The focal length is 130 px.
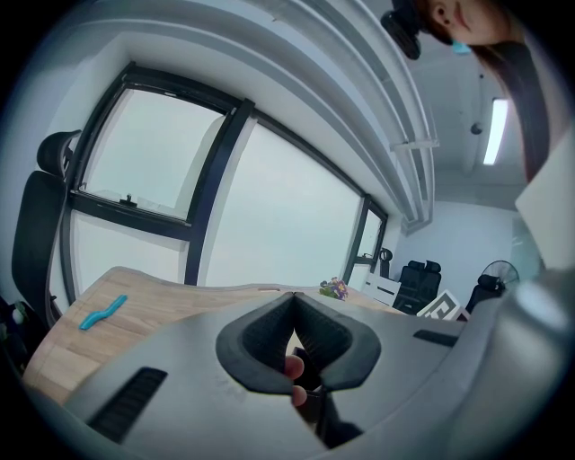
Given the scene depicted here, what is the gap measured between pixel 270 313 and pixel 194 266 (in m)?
0.805

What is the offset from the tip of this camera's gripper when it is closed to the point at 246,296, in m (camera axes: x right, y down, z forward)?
(-0.186, 0.228, 0.396)

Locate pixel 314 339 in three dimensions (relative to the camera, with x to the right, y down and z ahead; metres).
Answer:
(0.016, 0.073, 0.074)

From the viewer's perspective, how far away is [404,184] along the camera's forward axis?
139.8cm

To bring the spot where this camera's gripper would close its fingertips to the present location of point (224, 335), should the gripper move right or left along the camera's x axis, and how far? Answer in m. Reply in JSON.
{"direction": "left", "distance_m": 0.038}

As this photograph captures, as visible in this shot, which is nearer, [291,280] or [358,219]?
[291,280]

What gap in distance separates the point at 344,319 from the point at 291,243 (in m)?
1.075

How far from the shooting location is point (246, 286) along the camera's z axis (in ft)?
1.949

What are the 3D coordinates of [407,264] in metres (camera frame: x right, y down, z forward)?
(2.477, 0.767, 2.284)

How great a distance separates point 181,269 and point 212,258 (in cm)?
20.8

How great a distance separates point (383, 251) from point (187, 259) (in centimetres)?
187.5

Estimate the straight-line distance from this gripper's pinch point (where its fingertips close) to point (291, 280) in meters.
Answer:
1.171

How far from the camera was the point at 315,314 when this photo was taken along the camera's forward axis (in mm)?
75

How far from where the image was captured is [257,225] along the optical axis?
94.4cm

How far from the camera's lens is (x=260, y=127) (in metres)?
0.819

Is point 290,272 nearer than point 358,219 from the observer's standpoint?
Yes

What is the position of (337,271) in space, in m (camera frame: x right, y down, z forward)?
(0.589, 0.543, 1.597)

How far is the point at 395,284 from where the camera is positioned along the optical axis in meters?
1.015

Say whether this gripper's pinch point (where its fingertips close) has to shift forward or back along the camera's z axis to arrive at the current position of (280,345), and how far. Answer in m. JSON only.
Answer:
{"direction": "back", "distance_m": 0.033}

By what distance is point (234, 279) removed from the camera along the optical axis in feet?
2.969

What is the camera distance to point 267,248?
3.322 ft

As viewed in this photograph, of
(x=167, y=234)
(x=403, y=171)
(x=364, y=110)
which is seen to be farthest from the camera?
(x=403, y=171)

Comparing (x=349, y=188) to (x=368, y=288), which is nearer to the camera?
(x=368, y=288)

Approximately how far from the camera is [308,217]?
1.193m

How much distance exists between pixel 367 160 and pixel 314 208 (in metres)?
0.663

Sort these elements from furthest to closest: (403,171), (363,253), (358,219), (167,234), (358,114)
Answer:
(363,253) > (358,219) > (403,171) > (358,114) > (167,234)

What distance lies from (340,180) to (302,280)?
111.5 cm
